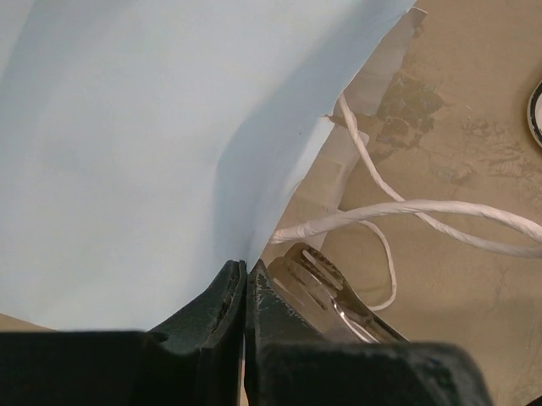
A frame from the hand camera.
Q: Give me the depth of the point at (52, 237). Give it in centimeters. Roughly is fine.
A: Looks like 25 cm.
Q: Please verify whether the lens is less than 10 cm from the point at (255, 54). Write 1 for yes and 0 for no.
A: 0
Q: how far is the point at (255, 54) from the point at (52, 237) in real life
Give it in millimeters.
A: I'd say 183 mm.
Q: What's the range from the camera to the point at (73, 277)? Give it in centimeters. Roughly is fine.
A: Approximately 24 cm.
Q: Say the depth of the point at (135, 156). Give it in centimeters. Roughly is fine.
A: 24 cm.
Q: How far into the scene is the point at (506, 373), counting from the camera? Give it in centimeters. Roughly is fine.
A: Estimated at 36 cm.
